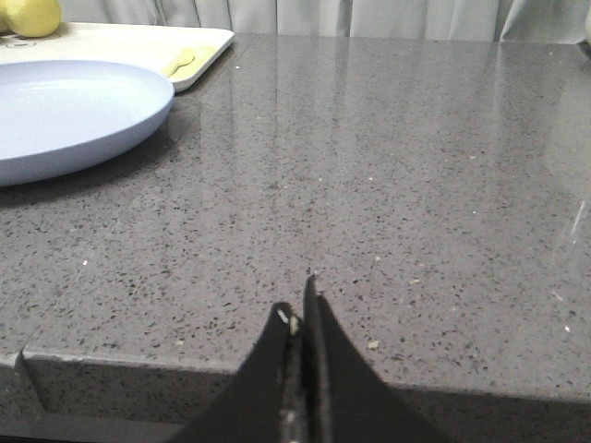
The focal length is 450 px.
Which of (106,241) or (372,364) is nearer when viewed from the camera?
(372,364)

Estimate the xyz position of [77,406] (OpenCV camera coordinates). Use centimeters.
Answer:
(-8.9, 8.0, 18.9)

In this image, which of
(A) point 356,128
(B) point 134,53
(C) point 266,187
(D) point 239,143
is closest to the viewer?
(C) point 266,187

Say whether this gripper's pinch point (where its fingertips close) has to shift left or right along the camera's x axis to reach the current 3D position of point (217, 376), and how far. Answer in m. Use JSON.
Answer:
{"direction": "left", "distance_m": 0.032}

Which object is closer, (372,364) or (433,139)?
(372,364)

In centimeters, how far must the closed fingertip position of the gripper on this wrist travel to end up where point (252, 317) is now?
8.6

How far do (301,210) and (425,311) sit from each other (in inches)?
3.91

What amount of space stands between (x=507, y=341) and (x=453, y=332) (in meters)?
0.021

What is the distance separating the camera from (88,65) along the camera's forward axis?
0.433 meters

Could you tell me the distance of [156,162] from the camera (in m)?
0.326

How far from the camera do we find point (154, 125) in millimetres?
325

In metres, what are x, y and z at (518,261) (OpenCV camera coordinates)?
(0.116, 0.026, 0.236)

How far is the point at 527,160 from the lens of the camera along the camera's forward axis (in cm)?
33.9

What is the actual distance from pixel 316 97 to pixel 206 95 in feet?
0.360

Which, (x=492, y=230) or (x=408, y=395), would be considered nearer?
(x=408, y=395)

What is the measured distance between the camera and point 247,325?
0.639ft

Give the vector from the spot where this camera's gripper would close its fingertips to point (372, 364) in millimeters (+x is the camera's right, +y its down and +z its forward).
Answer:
(28, 28, 63)

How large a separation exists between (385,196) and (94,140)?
0.601ft

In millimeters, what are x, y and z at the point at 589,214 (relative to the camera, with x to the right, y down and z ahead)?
(179, 2, 276)

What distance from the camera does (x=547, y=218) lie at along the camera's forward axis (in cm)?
27.2

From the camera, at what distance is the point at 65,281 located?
0.217m

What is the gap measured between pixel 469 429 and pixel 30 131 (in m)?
0.367

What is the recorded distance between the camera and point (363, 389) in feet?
0.245

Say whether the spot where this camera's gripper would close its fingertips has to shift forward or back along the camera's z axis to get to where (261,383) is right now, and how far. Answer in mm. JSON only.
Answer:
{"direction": "back", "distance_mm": 39}

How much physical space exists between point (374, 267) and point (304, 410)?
0.440 ft

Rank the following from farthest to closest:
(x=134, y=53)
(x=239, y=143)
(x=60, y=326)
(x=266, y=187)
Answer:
(x=134, y=53) → (x=239, y=143) → (x=266, y=187) → (x=60, y=326)

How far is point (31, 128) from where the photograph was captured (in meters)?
0.372
